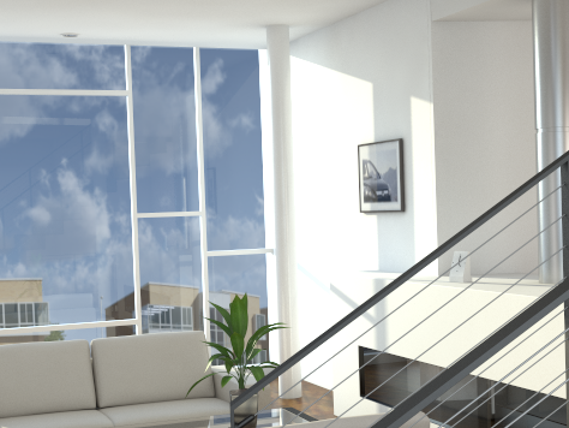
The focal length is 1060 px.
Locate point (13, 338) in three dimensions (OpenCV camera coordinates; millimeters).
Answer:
(-1826, 843, 7310)

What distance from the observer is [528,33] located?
18.7 feet

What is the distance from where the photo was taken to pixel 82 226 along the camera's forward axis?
7.48 meters

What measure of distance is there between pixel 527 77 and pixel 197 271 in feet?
10.0

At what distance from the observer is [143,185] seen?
7628 millimetres

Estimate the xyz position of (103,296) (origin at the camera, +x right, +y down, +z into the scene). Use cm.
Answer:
(-126, 58, 753)

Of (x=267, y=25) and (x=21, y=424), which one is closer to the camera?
(x=21, y=424)

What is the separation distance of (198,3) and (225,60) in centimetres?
176

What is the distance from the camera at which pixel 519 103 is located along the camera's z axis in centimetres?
570

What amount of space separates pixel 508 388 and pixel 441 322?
62cm

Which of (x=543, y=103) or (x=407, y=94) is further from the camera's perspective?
(x=407, y=94)

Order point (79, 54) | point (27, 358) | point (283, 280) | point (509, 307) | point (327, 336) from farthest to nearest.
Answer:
1. point (79, 54)
2. point (283, 280)
3. point (27, 358)
4. point (509, 307)
5. point (327, 336)

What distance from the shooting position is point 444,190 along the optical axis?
18.6 feet

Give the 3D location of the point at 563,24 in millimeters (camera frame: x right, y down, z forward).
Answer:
(1278, -866, 4829)

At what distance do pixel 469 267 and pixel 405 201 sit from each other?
3.08 ft

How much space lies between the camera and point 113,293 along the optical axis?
755cm

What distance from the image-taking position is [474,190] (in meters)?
5.68

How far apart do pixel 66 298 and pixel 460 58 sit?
131 inches

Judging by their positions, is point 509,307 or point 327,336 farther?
point 509,307

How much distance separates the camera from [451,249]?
5.67 metres

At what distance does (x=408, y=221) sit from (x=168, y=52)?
8.51 feet

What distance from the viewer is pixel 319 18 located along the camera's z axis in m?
6.67

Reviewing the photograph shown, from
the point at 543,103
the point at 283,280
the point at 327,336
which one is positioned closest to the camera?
the point at 327,336
